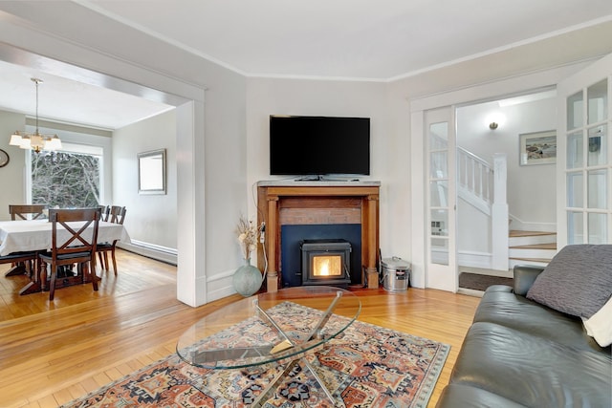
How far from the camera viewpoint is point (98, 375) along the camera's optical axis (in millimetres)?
1764

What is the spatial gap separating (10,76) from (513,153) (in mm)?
7277

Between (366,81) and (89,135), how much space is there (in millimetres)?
5556

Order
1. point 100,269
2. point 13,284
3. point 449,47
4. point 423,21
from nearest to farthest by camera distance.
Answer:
point 423,21, point 449,47, point 13,284, point 100,269

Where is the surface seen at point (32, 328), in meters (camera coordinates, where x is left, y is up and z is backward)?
(2.26, -1.03, -2.40)

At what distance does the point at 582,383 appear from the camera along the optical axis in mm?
1012

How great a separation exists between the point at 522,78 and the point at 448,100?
652mm

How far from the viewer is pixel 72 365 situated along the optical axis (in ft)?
6.17

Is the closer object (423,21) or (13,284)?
(423,21)

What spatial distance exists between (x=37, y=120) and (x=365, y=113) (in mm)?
5480

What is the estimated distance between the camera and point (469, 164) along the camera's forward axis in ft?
15.6

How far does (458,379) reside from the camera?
1086 millimetres

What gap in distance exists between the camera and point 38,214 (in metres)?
4.57

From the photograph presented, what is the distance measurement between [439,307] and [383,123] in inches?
85.7

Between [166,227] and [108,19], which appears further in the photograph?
[166,227]

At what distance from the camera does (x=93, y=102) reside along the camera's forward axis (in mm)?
4422

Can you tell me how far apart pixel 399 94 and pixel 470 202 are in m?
2.21

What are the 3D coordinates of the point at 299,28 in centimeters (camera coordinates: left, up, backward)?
(5, 152, -251)

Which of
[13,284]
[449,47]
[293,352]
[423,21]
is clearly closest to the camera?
[293,352]

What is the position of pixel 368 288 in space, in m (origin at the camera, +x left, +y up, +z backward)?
(-0.73, -0.98, -3.39)

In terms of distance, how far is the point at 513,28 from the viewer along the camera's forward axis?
2527mm

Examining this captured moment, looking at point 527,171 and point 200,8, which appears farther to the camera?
point 527,171

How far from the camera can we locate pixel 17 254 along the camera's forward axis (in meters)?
3.25
